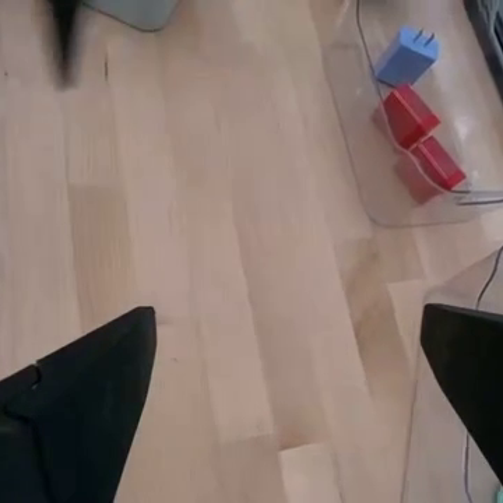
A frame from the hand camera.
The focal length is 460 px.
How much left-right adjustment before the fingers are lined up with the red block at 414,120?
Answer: 15.3 cm right.
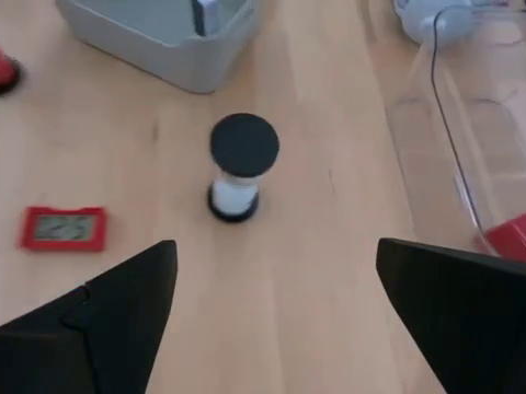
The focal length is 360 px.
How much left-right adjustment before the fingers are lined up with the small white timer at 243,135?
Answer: 1.4 cm left.
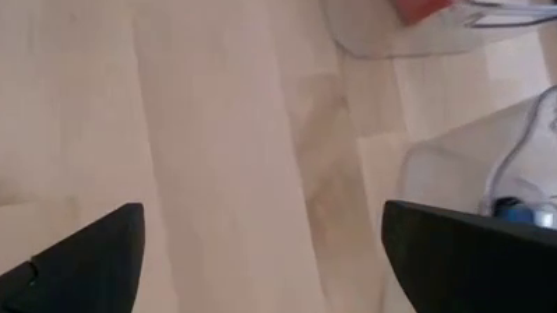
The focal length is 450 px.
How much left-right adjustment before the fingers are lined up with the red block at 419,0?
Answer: 12.8 cm right.
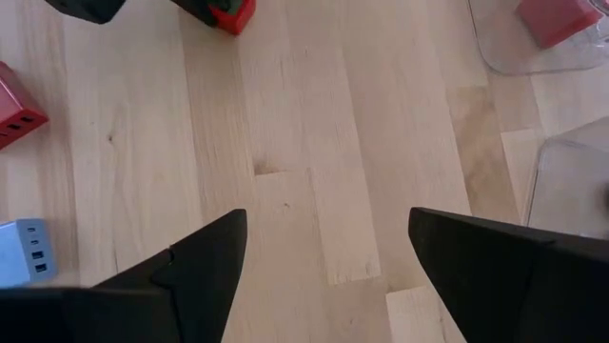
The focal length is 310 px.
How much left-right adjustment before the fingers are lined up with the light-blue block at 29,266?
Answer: 19.8 cm left.
